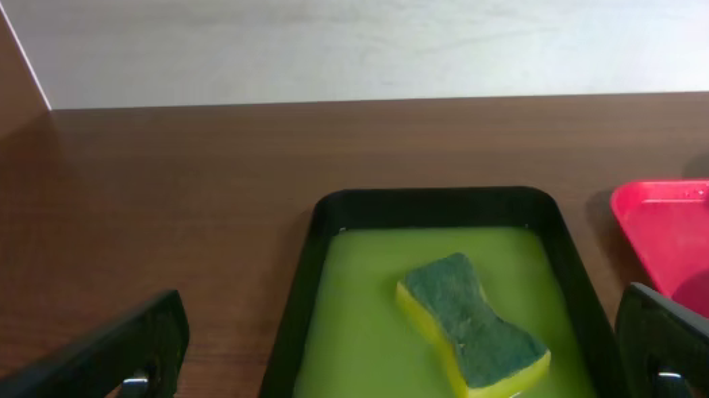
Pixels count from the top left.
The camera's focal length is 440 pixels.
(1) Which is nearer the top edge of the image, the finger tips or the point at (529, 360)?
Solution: The finger tips are nearer the top of the image than the point at (529, 360).
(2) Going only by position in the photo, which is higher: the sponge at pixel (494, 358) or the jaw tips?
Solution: The jaw tips are higher in the photo.
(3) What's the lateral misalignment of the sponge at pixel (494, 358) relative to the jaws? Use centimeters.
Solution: Close to 5.0 centimeters to the right.
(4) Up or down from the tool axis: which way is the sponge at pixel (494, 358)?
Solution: You'd move down.
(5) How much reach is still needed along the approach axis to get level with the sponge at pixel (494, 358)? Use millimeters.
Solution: The sponge at pixel (494, 358) is 96 millimeters ahead.
